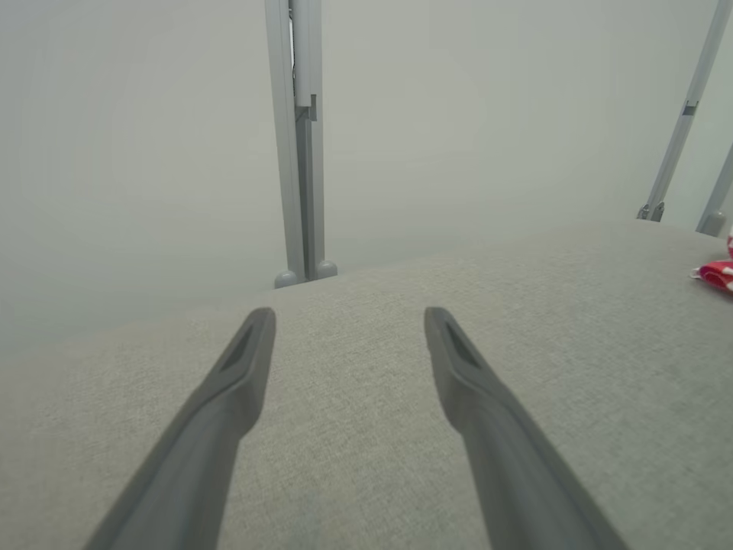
I want to know how far the spot at (248, 96) is from the camera. Use centimeters.
~49.1 cm

what depth is the spot at (165, 373) at
Use centimeters.
~21.7 cm

What's the spatial distance between the spot at (165, 373) and the spot at (718, 357)? Use centimeters.
~34.8 cm

